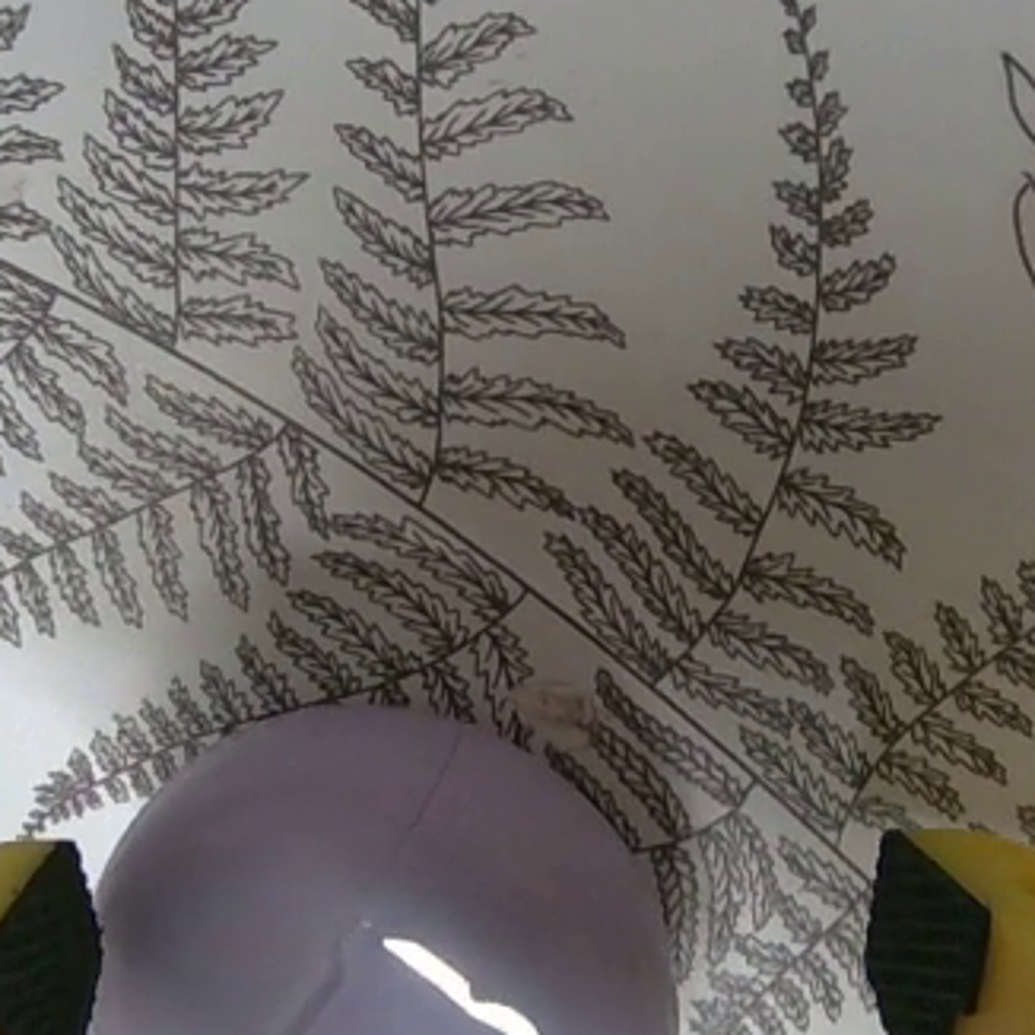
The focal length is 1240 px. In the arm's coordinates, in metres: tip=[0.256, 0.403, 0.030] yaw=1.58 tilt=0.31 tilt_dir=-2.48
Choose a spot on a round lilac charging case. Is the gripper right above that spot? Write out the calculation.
Round lilac charging case: at (385, 969)
Where the gripper would land: (485, 893)
Offset right in the picture ≈ -0.007 m
Offset up in the picture ≈ -0.004 m
Picture right, in the arm's axes = (cos(yaw), sin(yaw)) = (cos(1.58), sin(1.58)) = (-0.009, 1.000)
Picture up, in the arm's axes = (-sin(yaw), cos(yaw)) = (-1.000, -0.009)
Move = offset right × picture right + offset up × picture up = -0.007 × (-0.009, 1.000) + (-0.004) × (-1.000, -0.009) = (0.004, -0.007) m
New position = tip + move = (0.256, 0.403) + (0.004, -0.007) = (0.260, 0.396) m
Distance to move = √(0.004² + (-0.007)²) = 0.008 m
Lined up (within 0.02 m)? 0.008 < 0.02, so yes
